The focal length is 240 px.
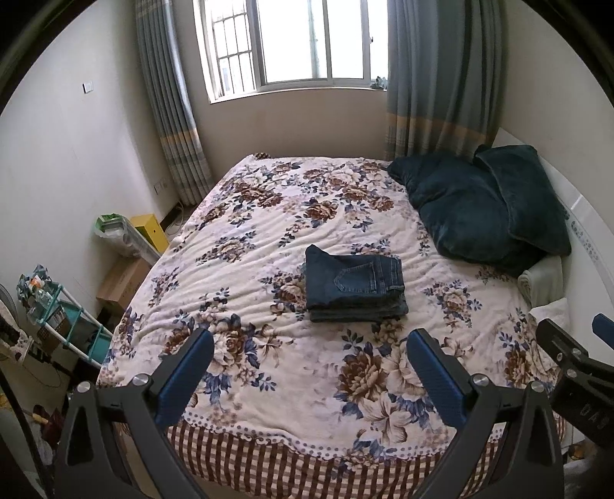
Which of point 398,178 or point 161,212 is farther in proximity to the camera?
point 161,212

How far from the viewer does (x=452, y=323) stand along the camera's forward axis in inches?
26.88

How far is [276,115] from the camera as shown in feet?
5.256

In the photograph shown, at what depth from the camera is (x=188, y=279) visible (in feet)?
2.888

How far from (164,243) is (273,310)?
1.458 m

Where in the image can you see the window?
(291, 42)

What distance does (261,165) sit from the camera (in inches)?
60.76

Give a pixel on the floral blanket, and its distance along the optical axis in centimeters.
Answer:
(268,245), 98.3 centimeters

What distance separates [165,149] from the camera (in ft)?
5.606

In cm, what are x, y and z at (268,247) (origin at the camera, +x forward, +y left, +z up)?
(97.5, 17.3, 5.5)

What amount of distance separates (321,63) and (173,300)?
186.1 centimetres

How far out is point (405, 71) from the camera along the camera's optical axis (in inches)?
42.37

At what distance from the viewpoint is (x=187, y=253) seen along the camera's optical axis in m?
1.000

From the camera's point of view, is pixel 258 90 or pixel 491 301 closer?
pixel 491 301

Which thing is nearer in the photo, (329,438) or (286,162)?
(329,438)

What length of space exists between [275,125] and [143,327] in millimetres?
1693

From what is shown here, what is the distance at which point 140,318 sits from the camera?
2.569 ft

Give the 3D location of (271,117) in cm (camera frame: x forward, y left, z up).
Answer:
(161.6, 30.7, 115.1)

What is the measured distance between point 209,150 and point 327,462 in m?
2.358
